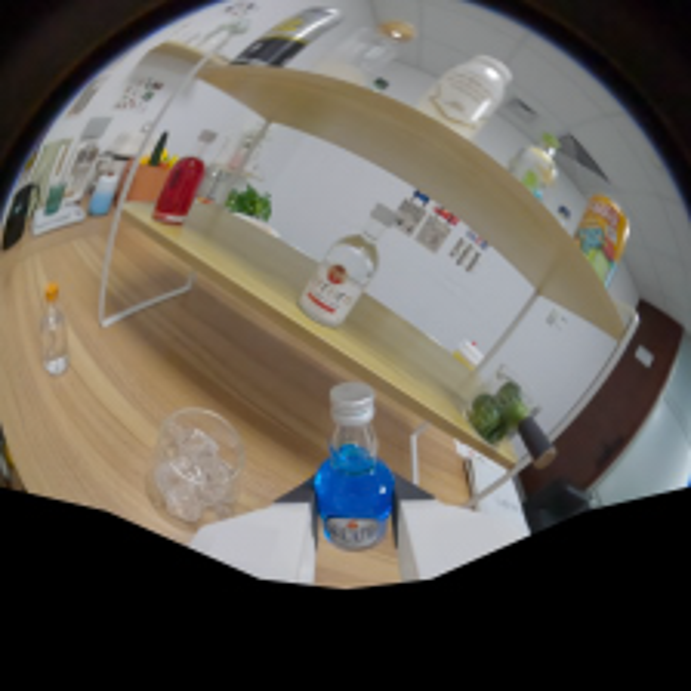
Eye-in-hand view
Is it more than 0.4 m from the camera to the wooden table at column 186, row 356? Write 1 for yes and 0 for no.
0
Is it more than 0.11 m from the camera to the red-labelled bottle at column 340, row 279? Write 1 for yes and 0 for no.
1
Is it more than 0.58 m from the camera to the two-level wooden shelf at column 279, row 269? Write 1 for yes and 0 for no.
0
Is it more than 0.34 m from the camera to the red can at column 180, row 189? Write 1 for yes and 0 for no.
0
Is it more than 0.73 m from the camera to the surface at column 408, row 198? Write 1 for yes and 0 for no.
1
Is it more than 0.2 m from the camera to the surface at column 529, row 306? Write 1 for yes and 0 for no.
1
